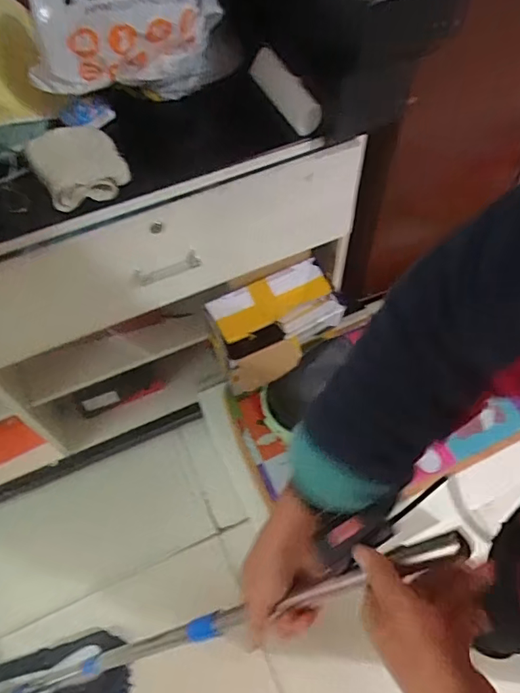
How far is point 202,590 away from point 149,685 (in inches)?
8.44

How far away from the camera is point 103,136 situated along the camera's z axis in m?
0.72

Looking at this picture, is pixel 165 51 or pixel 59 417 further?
pixel 59 417

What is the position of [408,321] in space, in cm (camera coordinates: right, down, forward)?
(10.7, -1.8, 36.4)

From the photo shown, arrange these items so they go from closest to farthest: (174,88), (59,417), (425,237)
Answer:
1. (174,88)
2. (59,417)
3. (425,237)

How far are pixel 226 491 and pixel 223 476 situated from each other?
0.04m

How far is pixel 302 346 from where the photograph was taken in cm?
103.4

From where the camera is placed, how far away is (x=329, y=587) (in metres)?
0.44

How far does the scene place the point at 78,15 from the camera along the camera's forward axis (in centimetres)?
58.9

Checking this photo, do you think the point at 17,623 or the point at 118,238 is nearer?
the point at 118,238

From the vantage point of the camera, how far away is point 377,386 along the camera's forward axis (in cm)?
40.0

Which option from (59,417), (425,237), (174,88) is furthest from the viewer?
(425,237)

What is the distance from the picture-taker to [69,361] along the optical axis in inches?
42.69

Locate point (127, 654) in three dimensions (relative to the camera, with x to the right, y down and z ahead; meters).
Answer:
(-0.181, 0.419, 0.684)

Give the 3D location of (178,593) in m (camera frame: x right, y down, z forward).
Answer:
(-0.197, 0.594, 1.209)

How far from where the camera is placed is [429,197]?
51.29 inches

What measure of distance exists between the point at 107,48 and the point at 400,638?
0.70m

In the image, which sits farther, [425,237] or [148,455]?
[425,237]

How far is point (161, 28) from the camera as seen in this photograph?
0.62 metres

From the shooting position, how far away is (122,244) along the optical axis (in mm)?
740

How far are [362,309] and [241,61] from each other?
60.8 centimetres

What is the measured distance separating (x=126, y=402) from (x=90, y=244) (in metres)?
0.62

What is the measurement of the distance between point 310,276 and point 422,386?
0.66 m
